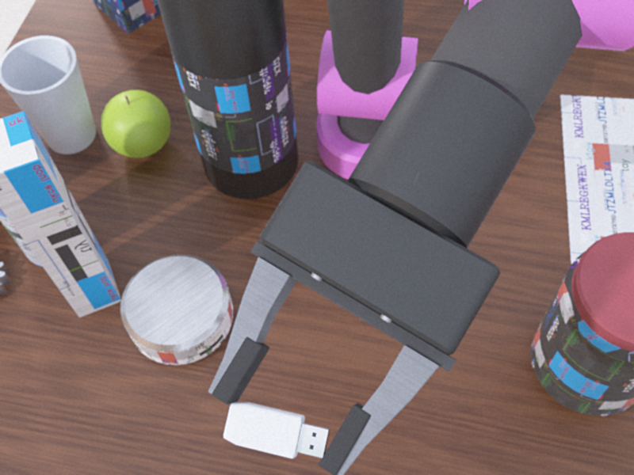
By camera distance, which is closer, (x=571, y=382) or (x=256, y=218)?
(x=571, y=382)

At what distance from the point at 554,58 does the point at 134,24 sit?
57.1 centimetres

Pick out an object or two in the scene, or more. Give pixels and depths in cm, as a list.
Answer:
- cup (55, 103): 64.9 cm
- can (177, 309): 59.1 cm

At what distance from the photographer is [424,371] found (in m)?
0.316

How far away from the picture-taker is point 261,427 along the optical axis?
327 millimetres

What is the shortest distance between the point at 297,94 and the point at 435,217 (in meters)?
0.461

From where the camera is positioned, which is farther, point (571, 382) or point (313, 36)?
point (313, 36)

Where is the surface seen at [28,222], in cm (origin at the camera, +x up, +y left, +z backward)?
(1.0, 19.2, -50.8)

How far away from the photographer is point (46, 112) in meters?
0.655

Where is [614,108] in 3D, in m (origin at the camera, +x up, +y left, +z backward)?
(0.122, -0.281, -0.721)

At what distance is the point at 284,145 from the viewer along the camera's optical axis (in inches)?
25.45

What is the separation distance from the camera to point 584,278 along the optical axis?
48.5cm

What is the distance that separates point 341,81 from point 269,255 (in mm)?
302

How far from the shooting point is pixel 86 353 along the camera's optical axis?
0.613m

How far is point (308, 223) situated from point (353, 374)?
0.299 meters

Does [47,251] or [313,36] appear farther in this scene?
[313,36]

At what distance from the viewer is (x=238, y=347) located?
33.1 centimetres

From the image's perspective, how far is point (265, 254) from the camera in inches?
13.19
